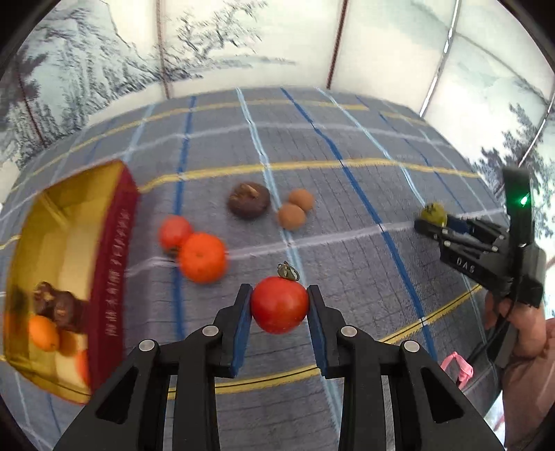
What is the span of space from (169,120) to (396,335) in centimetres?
45.9

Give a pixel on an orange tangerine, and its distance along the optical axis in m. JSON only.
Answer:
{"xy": [202, 256], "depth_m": 0.148}

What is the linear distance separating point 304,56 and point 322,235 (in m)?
0.576

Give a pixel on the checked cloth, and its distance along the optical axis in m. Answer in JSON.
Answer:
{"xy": [347, 194], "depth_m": 0.238}

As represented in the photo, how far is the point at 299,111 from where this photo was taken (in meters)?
0.353

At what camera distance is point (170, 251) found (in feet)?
0.529

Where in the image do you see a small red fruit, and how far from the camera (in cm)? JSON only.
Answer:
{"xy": [174, 232], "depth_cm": 15.9}

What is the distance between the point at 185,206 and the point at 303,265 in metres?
0.134

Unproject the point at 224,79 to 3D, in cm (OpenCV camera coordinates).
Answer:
(-15.2, -43.9, 47.4)

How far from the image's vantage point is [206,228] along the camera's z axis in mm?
196

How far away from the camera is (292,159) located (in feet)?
0.864

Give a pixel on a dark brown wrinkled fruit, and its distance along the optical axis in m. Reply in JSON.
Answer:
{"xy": [248, 200], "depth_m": 0.191}

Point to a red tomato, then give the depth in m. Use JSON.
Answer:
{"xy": [279, 304], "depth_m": 0.099}

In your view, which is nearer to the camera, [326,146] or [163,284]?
[163,284]

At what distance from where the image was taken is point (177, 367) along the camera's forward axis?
61 millimetres

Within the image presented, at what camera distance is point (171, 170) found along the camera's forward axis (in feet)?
0.776

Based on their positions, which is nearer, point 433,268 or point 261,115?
point 433,268

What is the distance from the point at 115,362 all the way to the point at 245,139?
0.993 feet

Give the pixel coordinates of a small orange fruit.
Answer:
[43,333]

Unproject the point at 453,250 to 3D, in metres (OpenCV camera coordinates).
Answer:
(0.159, 0.015, 0.144)

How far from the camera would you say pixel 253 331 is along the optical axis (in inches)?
5.88

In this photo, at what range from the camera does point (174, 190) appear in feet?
0.715

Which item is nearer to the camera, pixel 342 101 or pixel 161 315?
pixel 161 315
